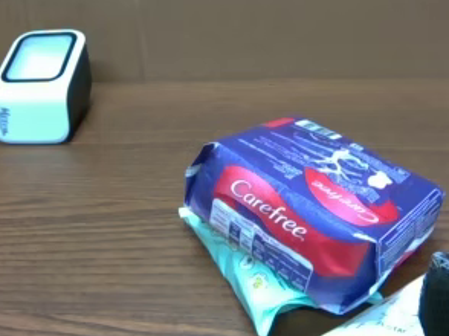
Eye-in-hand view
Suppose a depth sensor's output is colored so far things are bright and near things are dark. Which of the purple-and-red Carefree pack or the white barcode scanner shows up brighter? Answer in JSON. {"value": "the white barcode scanner"}
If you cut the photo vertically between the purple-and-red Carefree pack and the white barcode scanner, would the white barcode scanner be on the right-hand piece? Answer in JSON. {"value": "no"}
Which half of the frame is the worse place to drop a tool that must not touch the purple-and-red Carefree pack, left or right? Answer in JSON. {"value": "right"}
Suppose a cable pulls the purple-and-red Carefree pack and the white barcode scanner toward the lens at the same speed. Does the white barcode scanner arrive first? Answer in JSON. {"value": "no"}
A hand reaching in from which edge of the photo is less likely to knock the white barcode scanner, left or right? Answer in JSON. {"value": "right"}
